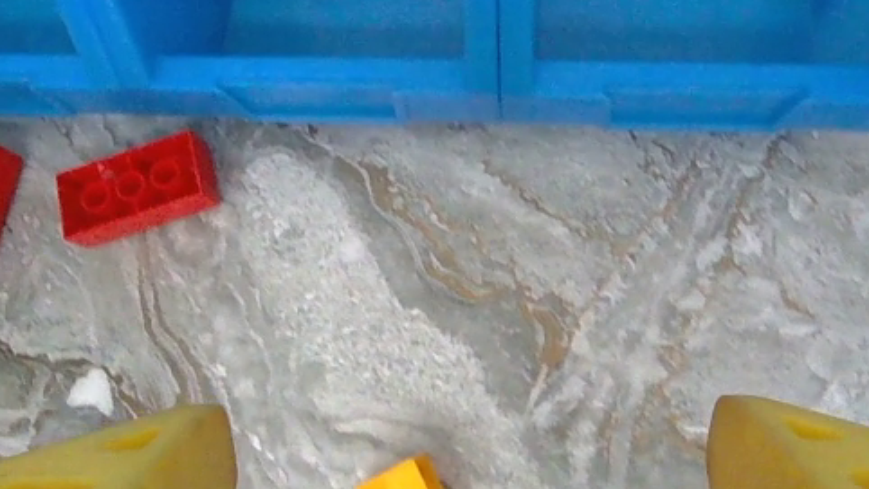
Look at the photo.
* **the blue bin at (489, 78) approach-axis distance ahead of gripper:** 182mm
